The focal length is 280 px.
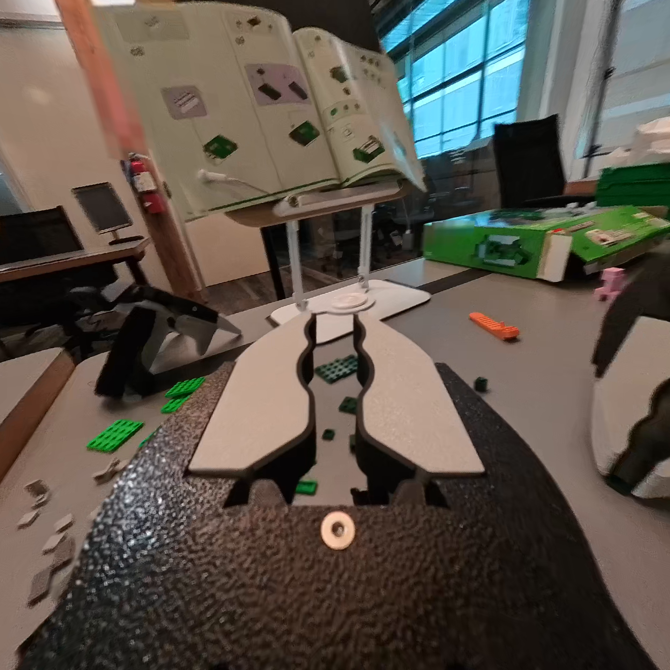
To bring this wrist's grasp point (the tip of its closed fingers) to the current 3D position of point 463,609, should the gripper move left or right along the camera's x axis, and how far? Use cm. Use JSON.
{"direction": "right", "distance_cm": 1.9}

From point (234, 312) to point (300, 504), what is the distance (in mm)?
2588

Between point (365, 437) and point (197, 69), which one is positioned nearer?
point (365, 437)

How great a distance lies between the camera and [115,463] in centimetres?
22.2

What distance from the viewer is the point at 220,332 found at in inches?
17.43

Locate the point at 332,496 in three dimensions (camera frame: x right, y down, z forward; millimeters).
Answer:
(-2, 102, 178)

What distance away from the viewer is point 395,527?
0.164 feet

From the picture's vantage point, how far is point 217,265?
356.6 cm

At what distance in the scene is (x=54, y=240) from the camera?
6.434 feet

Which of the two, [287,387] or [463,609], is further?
[287,387]

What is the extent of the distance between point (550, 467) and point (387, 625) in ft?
0.622

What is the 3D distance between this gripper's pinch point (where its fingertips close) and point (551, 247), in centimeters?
42.4

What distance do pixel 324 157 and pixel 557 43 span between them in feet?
15.056

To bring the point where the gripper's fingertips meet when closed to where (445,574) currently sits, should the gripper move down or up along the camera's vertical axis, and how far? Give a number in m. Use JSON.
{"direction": "down", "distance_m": 0.047}

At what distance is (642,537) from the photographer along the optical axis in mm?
137

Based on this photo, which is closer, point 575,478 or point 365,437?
point 365,437

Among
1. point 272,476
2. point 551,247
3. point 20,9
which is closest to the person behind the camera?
point 272,476

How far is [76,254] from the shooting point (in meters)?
1.465

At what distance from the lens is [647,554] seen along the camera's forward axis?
13.1 cm

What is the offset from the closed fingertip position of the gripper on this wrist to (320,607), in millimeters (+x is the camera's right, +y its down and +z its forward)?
(-2, 49, -103)

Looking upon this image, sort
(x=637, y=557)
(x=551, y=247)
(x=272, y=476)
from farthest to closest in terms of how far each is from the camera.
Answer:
(x=551, y=247) > (x=637, y=557) > (x=272, y=476)

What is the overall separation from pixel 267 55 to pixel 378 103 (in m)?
0.175

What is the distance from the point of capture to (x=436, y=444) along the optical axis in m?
0.069

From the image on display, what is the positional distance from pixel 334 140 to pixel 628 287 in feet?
1.063

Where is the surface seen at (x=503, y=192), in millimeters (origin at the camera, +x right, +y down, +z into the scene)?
(733, -623, 1226)

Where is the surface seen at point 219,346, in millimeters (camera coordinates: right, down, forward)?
(-163, 16, 398)

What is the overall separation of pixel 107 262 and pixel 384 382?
1702mm
